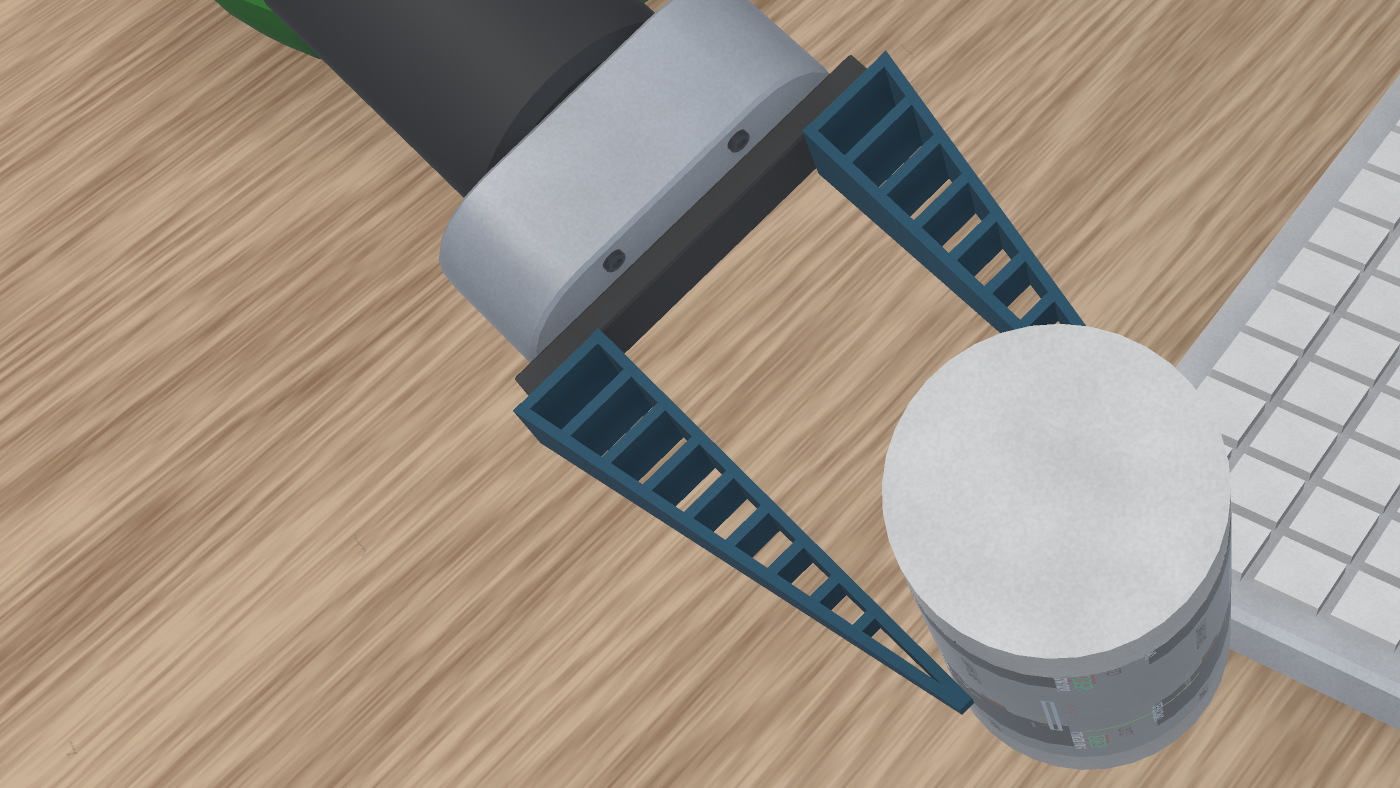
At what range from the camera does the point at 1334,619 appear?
613mm

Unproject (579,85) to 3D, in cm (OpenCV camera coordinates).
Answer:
(-2.4, -6.1, 53.5)

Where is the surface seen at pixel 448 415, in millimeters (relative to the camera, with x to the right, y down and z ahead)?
(-63, 5, 677)

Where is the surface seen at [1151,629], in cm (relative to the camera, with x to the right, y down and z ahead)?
(7.1, 3.7, 42.7)

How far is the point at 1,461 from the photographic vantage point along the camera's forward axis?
2.177ft

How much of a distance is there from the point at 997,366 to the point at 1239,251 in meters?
0.297

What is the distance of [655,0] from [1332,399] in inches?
9.71

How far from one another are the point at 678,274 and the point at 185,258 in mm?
220

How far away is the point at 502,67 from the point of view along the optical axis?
534 mm

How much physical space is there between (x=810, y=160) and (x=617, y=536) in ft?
0.447

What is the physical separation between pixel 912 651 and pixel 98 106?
13.88 inches

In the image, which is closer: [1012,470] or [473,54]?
[1012,470]

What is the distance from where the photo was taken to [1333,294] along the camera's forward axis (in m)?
0.688

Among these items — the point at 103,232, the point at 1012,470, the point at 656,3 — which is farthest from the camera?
the point at 656,3

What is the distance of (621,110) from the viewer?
53.0 centimetres

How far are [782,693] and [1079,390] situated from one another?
0.633 feet

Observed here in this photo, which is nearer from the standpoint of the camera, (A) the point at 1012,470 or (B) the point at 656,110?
(A) the point at 1012,470

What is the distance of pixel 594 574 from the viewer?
2.101 ft

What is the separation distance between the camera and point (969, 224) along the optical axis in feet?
2.396

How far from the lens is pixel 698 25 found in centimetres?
53.4

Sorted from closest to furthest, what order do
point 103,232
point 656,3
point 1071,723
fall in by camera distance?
1. point 1071,723
2. point 103,232
3. point 656,3

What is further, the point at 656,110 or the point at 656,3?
the point at 656,3

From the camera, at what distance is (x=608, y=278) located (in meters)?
0.533
